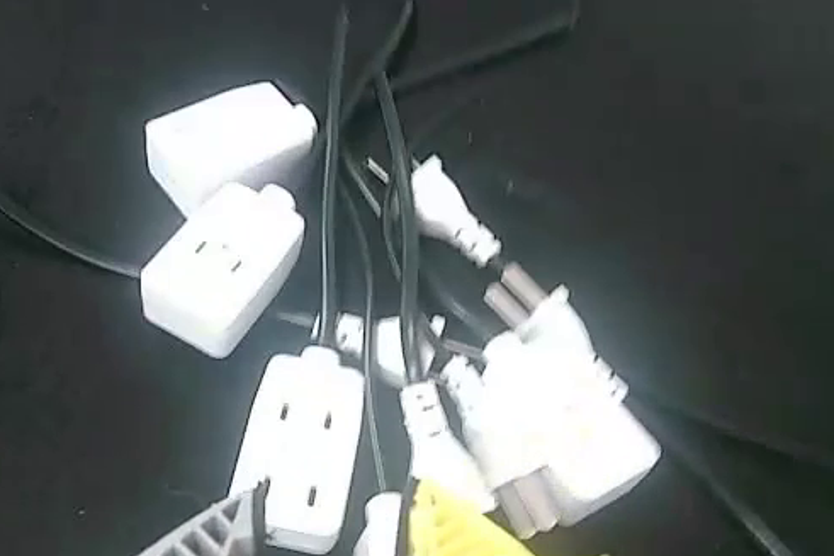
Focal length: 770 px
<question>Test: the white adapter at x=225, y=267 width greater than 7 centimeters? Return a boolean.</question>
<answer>false</answer>
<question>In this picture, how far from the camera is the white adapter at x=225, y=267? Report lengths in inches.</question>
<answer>The white adapter at x=225, y=267 sits about 8.7 inches away.</answer>
